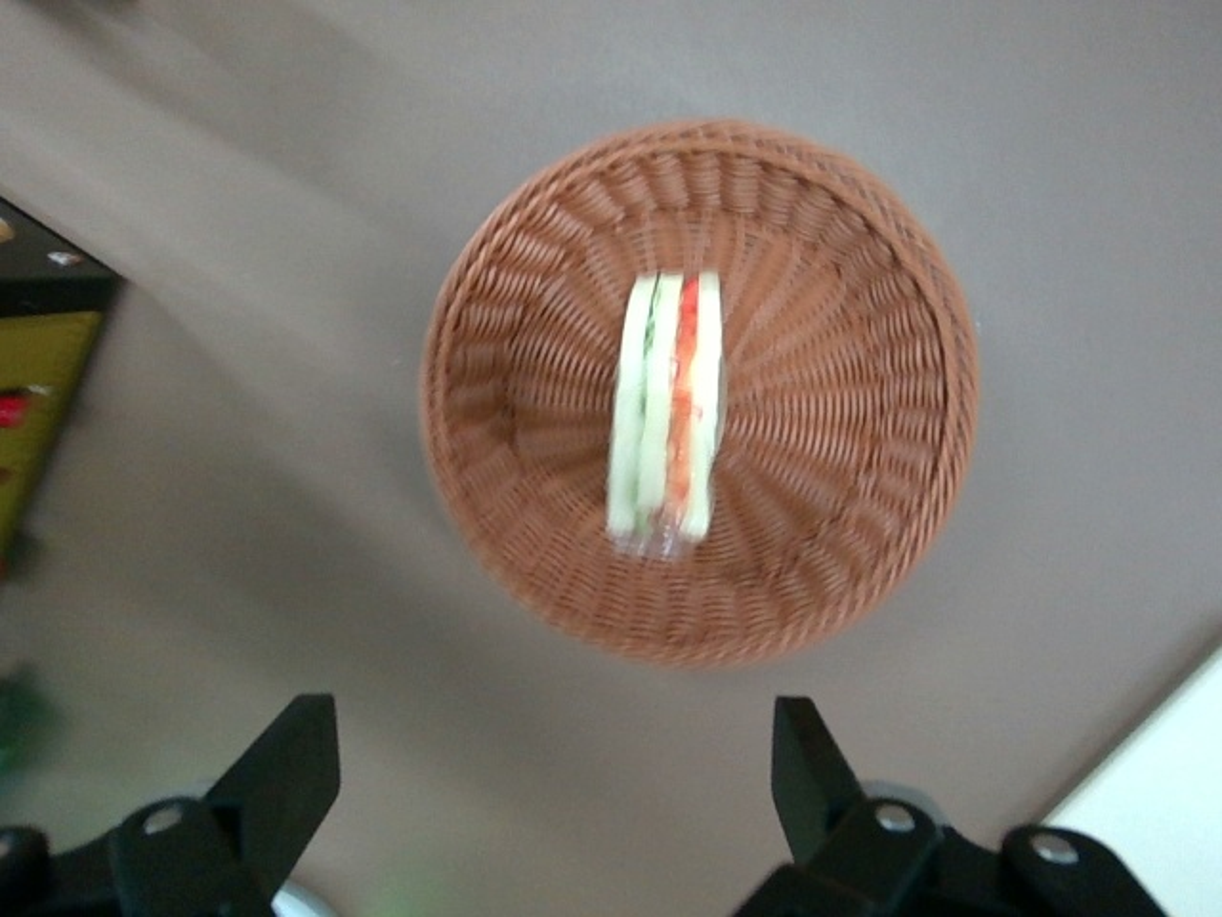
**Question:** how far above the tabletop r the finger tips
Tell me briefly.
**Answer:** To bring its tips level with the tabletop, the hand must descend 30.1 centimetres.

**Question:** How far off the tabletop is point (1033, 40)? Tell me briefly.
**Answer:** Point (1033, 40) is 0.0 centimetres above the tabletop.

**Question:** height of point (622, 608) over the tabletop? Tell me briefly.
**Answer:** Point (622, 608) is 3.5 centimetres above the tabletop.

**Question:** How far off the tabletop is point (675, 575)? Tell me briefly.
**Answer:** Relative to the tabletop, the height of point (675, 575) is 1.5 centimetres.

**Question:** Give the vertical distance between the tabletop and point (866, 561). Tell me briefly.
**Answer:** Point (866, 561) is 4.1 centimetres above the tabletop.

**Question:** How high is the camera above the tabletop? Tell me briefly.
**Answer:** The lens's height over the tabletop is 44.3 centimetres.

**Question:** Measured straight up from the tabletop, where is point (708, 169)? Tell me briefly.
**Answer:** Relative to the tabletop, the height of point (708, 169) is 3.9 centimetres.

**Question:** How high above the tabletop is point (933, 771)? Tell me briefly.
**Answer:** Relative to the tabletop, the height of point (933, 771) is 0.0 centimetres.

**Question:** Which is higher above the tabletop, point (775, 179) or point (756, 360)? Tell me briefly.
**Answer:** The one that's higher is point (775, 179).

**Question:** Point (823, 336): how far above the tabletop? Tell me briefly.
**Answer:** Measured up from the tabletop, point (823, 336) is at 1.6 centimetres.

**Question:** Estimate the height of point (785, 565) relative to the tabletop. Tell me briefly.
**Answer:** Point (785, 565) is 1.9 centimetres above the tabletop.

